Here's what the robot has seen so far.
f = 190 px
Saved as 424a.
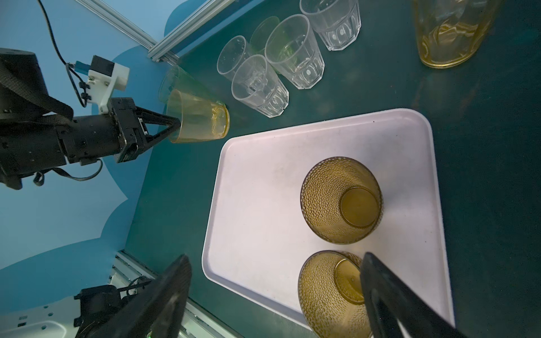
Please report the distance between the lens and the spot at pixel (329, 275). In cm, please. 23.9
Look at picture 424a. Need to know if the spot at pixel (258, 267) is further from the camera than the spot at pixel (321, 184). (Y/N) Y
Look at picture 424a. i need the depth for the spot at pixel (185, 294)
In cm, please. 9.5
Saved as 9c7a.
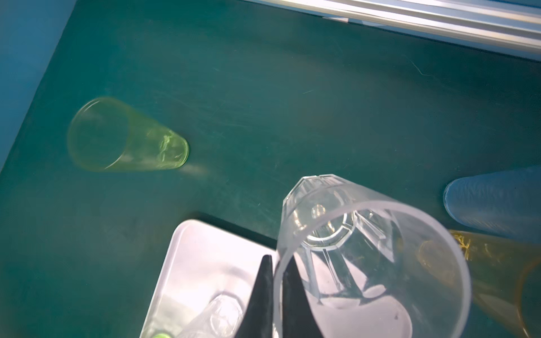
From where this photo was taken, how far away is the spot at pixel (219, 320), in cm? 30.8
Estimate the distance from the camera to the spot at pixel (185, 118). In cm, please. 36.4
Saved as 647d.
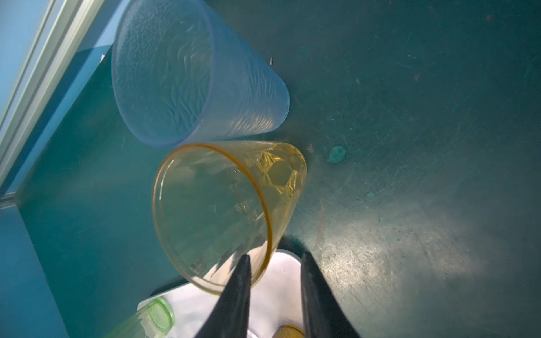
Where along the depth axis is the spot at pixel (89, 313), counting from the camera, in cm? 47.5
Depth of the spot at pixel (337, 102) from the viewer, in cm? 20.1
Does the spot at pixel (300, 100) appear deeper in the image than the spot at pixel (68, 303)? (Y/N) N
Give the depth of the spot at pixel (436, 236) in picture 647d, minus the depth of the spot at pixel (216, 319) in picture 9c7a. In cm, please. -12.5
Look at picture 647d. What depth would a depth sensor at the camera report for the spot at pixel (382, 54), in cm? 18.1
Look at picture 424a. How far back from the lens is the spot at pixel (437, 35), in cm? 21.2
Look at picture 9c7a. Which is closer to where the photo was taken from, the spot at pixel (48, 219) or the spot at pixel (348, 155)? spot at pixel (348, 155)
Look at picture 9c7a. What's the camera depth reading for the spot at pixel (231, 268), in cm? 31.6
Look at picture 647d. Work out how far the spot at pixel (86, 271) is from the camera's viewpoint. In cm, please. 45.2
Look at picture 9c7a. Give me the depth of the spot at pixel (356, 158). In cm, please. 31.8
